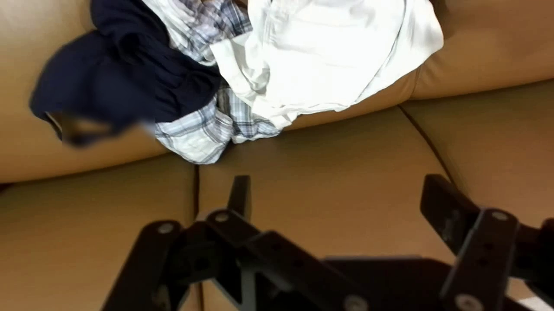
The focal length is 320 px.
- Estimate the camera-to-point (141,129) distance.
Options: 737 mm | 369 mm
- 737 mm
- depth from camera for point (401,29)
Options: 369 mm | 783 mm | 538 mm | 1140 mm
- 538 mm
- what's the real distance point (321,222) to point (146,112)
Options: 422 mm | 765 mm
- 422 mm
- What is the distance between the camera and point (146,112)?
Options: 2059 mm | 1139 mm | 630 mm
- 630 mm
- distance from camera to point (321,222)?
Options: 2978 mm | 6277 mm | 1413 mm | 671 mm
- 671 mm
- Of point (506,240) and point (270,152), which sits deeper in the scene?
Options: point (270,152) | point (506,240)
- point (270,152)
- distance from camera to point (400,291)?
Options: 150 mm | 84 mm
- 84 mm
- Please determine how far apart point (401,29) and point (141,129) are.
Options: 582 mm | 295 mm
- 582 mm
